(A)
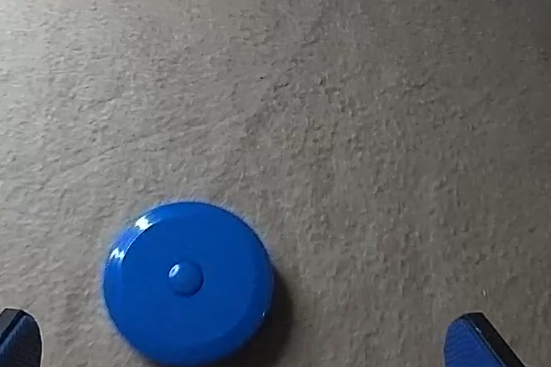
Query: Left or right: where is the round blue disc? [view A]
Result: Left.
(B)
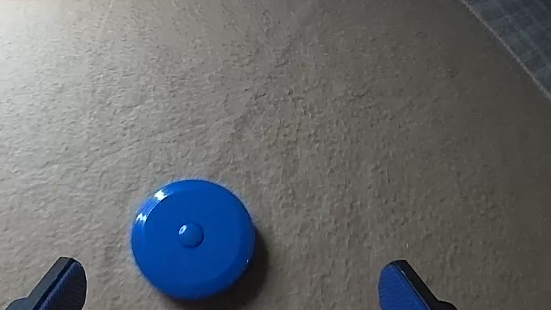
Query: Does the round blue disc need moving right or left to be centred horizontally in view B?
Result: Right.
